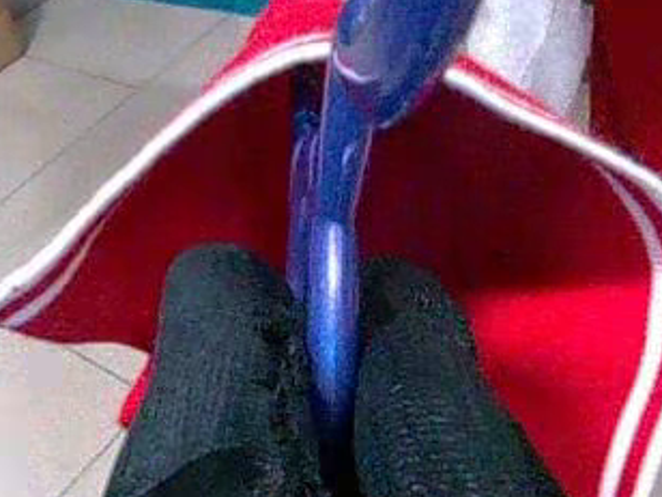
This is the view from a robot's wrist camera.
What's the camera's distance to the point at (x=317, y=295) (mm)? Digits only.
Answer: 77
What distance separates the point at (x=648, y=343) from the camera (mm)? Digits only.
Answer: 111
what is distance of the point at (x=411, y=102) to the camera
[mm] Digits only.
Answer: 65
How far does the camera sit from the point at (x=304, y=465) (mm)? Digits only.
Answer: 63
